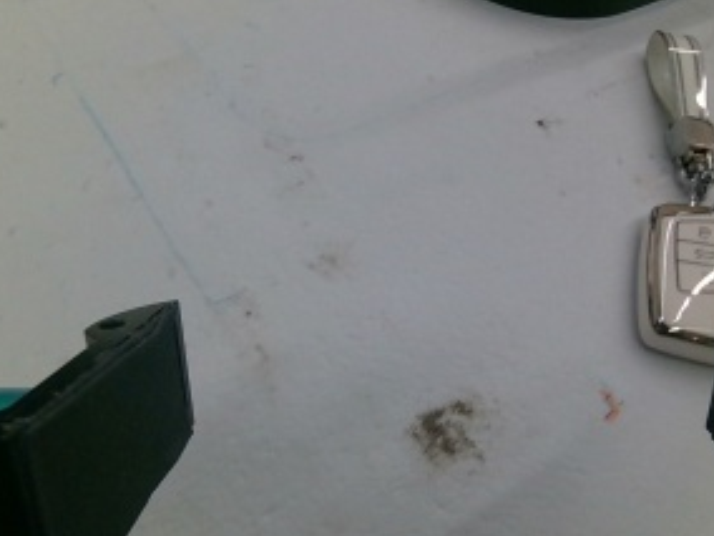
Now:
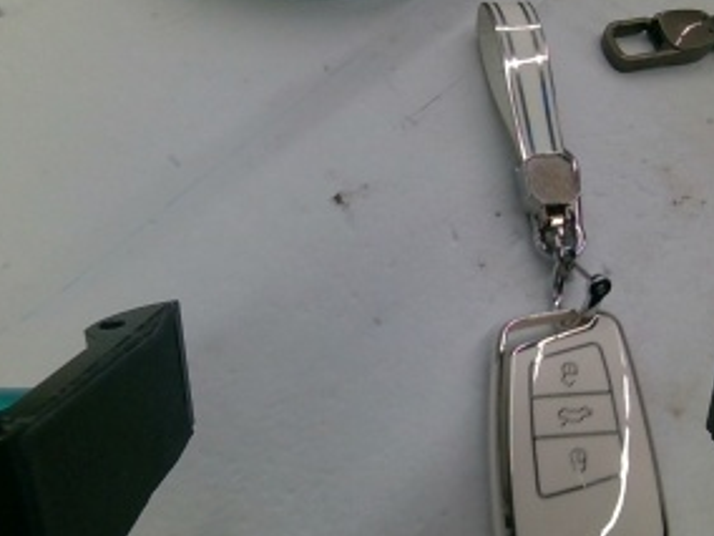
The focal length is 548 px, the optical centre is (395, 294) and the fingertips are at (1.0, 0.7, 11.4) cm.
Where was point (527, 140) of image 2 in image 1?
[682, 105]
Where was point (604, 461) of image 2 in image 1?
out of view
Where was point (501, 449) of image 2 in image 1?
[649, 268]
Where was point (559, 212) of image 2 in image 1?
[701, 153]
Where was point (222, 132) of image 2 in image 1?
[463, 71]
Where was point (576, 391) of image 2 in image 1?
[709, 242]
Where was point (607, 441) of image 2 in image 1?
out of view
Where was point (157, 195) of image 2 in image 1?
[416, 94]
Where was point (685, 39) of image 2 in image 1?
out of view
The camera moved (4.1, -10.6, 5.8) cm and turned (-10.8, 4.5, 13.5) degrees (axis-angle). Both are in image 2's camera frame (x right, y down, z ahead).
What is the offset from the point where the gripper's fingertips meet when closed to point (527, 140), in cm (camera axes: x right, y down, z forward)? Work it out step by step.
In image 1: (682, 105)
Lens distortion: small
Corrected for the turn = (682, 105) rotated by (10.8, -4.5, -13.5) degrees = (588, -73)
Parallax in y = -73 - 140 = -213 px
Pixels from centre = -73 - 294 = -367 px
Depth = (focal length · move down - pixels from centre · move ahead) / parallax = (548 · (-10.6) - (-367) · 5.8) / (-213) = (-5808.8 - (-2128.6)) / (-213) = -3680.2 / (-213) = 17.3 cm
Right of the camera = (x - centre x) · depth / focal length = (527 - 395) · 17.3 / 548 = 4.2 cm
Down from the camera = (y - centre y) · depth / focal length = (140 - 294) · 17.3 / 548 = -4.9 cm
Offset = (right, down, depth) - fingertips = (4.2, -4.9, 17.3) - (1.0, 0.7, 11.4) = (3.2, -5.6, 5.9) cm
Would closing now pinch that exact spot? no
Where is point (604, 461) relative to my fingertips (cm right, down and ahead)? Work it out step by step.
In image 1: out of view, so can't triangulate
Depth by eye ≈ 13.4 cm
Right of the camera = (x - centre x) · depth / focal length = (604 - 395) · 13.4 / 548 = 5.1 cm
Down from the camera = (y - centre y) · depth / focal length = (461 - 294) · 13.4 / 548 = 4.1 cm
Offset = (right, down, depth) - fingertips = (5.1, 4.1, 13.4) - (1.0, 0.7, 11.4) = (4.1, 3.4, 2.0) cm
Would closing now pinch that exact spot? no
